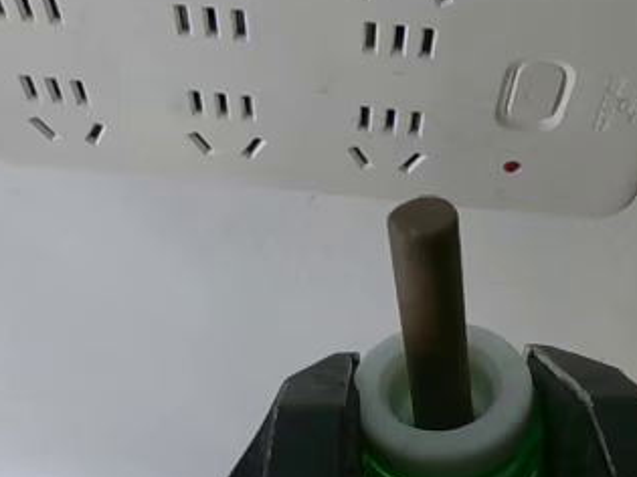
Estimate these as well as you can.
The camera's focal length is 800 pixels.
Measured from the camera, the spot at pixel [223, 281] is 0.351 meters away.
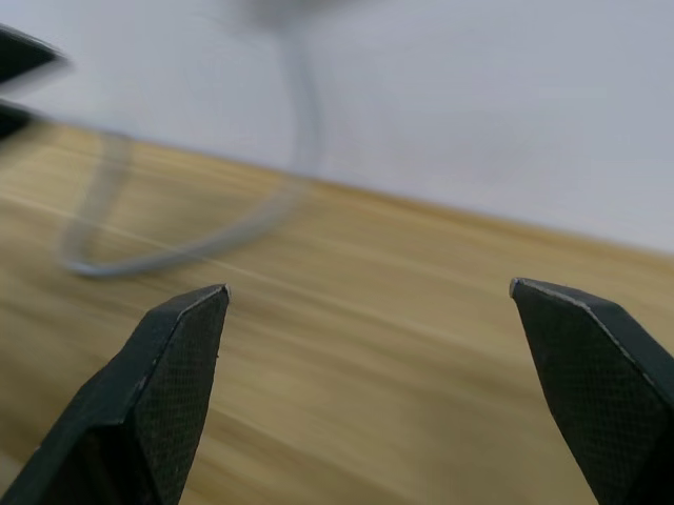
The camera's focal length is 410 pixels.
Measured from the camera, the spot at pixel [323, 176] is 0.295 meters away.
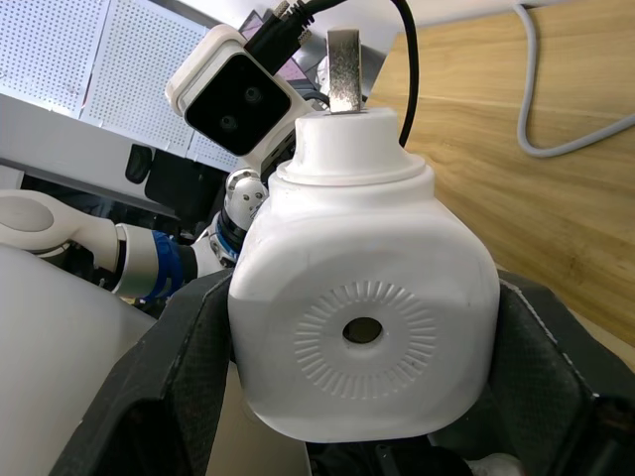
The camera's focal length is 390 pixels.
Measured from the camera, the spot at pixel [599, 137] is 0.278 meters away.
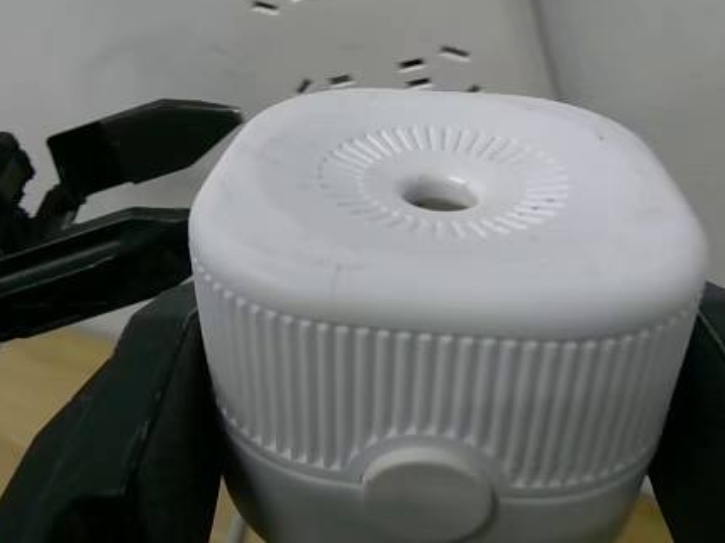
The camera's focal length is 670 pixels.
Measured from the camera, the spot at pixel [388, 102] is 0.098 meters away.
